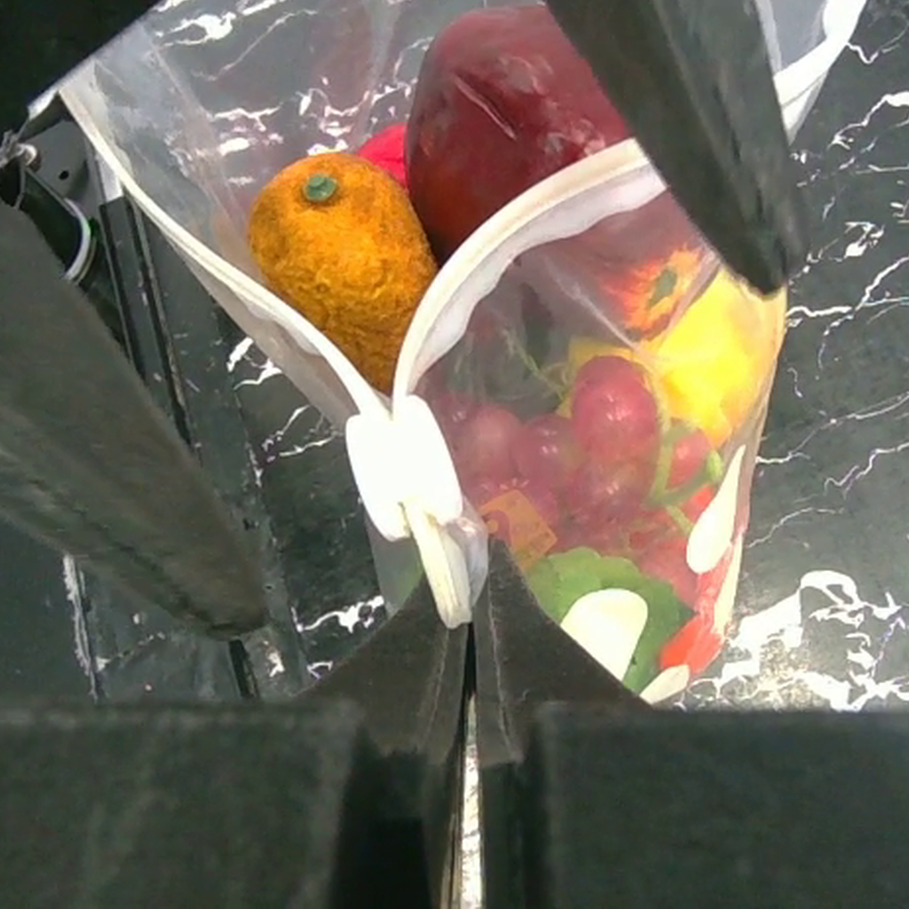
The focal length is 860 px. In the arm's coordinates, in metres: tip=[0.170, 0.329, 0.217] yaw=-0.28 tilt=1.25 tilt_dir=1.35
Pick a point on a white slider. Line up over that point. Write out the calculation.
White slider: at (402, 473)
Where the gripper would land: (472, 554)
Gap right in the picture ≈ 0.000 m
Gap up in the picture ≈ -0.001 m
Picture right, in the arm's axes = (cos(yaw), sin(yaw)) = (cos(-0.28), sin(-0.28)) = (0.961, -0.276)
Picture up, in the arm's axes = (-sin(yaw), cos(yaw)) = (0.276, 0.961)
Move = gap right × picture right + gap up × picture up = 0.000 × (0.961, -0.276) + (-0.001) × (0.276, 0.961) = (0.000, -0.001) m
New position = tip + move = (0.170, 0.329) + (0.000, -0.001) = (0.170, 0.328) m
Distance to move = √(0.000² + (-0.001)²) = 0.001 m
Already lined up (within 0.02 m)? 0.001 < 0.02, so yes
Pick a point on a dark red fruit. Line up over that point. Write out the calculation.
Dark red fruit: at (504, 103)
Where the gripper would land: (472, 554)
Gap right in the picture ≈ 0.008 m
Gap up in the picture ≈ 0.100 m
Picture right, in the arm's axes = (cos(yaw), sin(yaw)) = (cos(-0.28), sin(-0.28)) = (0.961, -0.276)
Picture up, in the arm's axes = (-sin(yaw), cos(yaw)) = (0.276, 0.961)
Move = gap right × picture right + gap up × picture up = 0.008 × (0.961, -0.276) + 0.100 × (0.276, 0.961) = (0.035, 0.094) m
New position = tip + move = (0.170, 0.329) + (0.035, 0.094) = (0.205, 0.423) m
Distance to move = √(0.035² + 0.094²) = 0.100 m
Already lined up (within 0.02 m)? 0.100 ≥ 0.02, so no
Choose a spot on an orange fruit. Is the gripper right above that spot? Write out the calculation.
Orange fruit: at (337, 250)
Where the gripper would land: (472, 554)
Gap right in the picture ≈ -0.031 m
Gap up in the picture ≈ 0.072 m
Picture right, in the arm's axes = (cos(yaw), sin(yaw)) = (cos(-0.28), sin(-0.28)) = (0.961, -0.276)
Picture up, in the arm's axes = (-sin(yaw), cos(yaw)) = (0.276, 0.961)
Move = gap right × picture right + gap up × picture up = -0.031 × (0.961, -0.276) + 0.072 × (0.276, 0.961) = (-0.010, 0.078) m
New position = tip + move = (0.170, 0.329) + (-0.010, 0.078) = (0.160, 0.407) m
Distance to move = √((-0.010)² + 0.078²) = 0.079 m
Lined up (within 0.02 m)? 0.079 ≥ 0.02, so no
